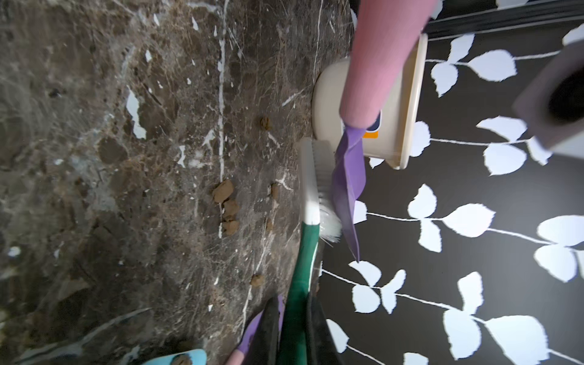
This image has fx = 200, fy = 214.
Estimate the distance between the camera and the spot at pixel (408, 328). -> I'd say 54.9 cm.
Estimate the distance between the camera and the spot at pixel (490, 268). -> I'd say 49.5 cm.
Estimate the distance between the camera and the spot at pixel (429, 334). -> I'd say 52.8 cm.
